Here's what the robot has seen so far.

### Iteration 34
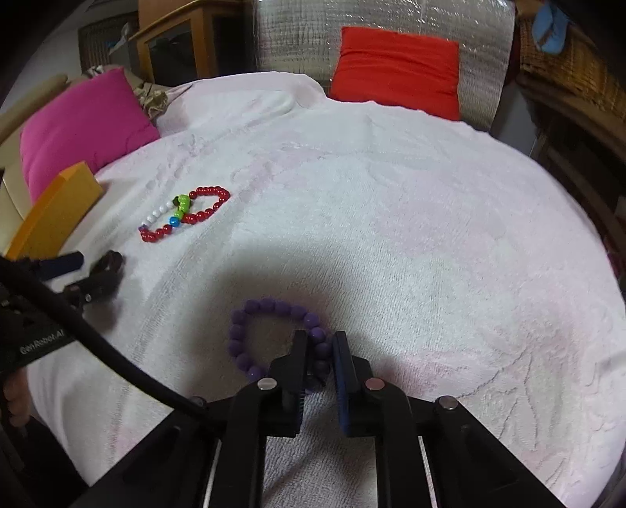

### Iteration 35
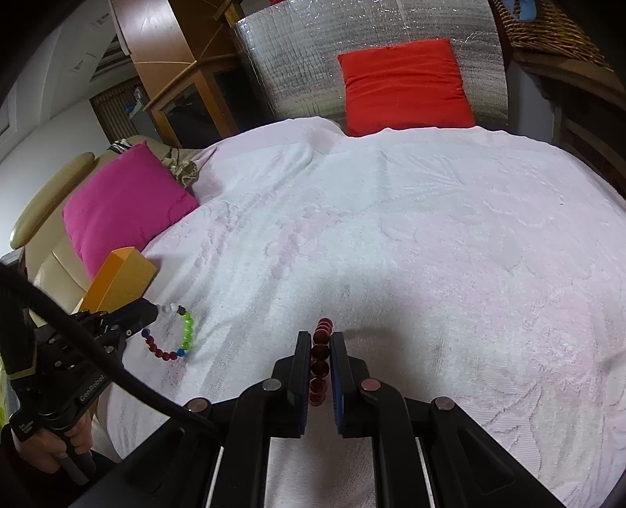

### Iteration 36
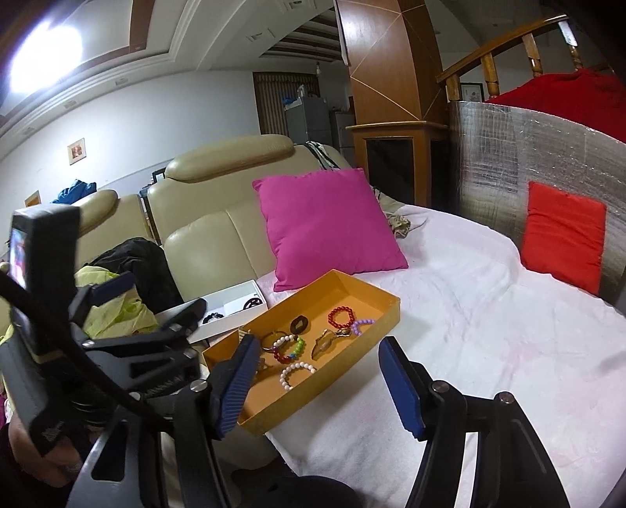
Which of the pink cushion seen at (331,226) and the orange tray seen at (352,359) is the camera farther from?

pink cushion

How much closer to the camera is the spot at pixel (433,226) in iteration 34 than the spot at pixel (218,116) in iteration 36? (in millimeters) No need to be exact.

3052

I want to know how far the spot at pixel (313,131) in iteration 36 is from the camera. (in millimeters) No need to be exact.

3900

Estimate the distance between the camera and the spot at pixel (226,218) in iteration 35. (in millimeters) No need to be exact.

397

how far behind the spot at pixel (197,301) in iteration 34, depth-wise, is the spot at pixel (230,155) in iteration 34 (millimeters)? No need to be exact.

121

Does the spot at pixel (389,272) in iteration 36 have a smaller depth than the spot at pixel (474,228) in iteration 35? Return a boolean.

False

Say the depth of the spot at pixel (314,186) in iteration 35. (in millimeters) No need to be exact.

372

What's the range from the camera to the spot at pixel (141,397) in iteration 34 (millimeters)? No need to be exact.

101

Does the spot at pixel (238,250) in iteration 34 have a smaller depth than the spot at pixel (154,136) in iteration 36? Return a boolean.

True

